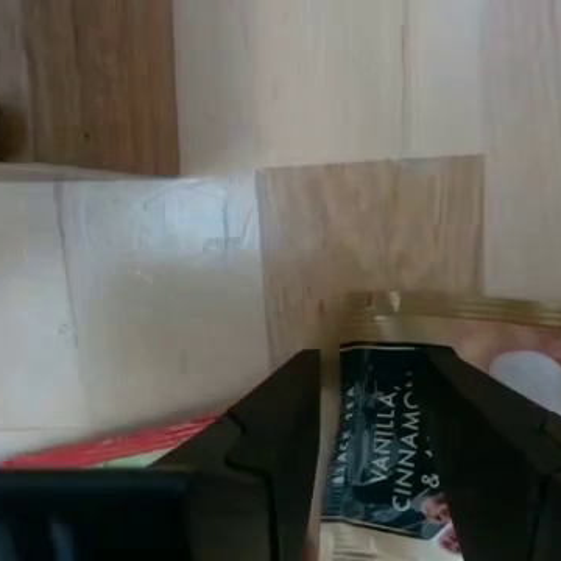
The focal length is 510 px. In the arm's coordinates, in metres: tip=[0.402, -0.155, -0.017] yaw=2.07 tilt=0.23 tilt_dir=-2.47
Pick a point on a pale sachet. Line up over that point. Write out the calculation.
Pale sachet: at (538, 374)
Going straight down, the gripper lands at: (377, 373)
Offset right in the picture ≈ 0.029 m
Offset up in the picture ≈ 0.005 m
Picture right, in the arm's axes = (cos(yaw), sin(yaw)) = (cos(2.07), sin(2.07)) = (-0.479, 0.878)
Picture up, in the arm's axes = (-sin(yaw), cos(yaw)) = (-0.878, -0.479)
Move = offset right × picture right + offset up × picture up = 0.029 × (-0.479, 0.878) + 0.005 × (-0.878, -0.479) = (-0.018, 0.023) m
New position = tip + move = (0.402, -0.155) + (-0.018, 0.023) = (0.384, -0.132) m
Distance to move = √((-0.018)² + 0.023²) = 0.029 m
Lined up to begin with (within 0.02 m)? 0.029 ≥ 0.02, so no
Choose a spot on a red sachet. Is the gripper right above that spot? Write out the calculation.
Red sachet: at (103, 452)
Going straight down, the gripper lands at: (377, 373)
Offset right in the picture ≈ -0.054 m
Offset up in the picture ≈ -0.012 m
Picture right, in the arm's axes = (cos(yaw), sin(yaw)) = (cos(2.07), sin(2.07)) = (-0.479, 0.878)
Picture up, in the arm's axes = (-sin(yaw), cos(yaw)) = (-0.878, -0.479)
Move = offset right × picture right + offset up × picture up = -0.054 × (-0.479, 0.878) + (-0.012) × (-0.878, -0.479) = (0.036, -0.042) m
New position = tip + move = (0.402, -0.155) + (0.036, -0.042) = (0.438, -0.197) m
Distance to move = √(0.036² + (-0.042)²) = 0.055 m
Lined up (within 0.02 m)? 0.055 ≥ 0.02, so no
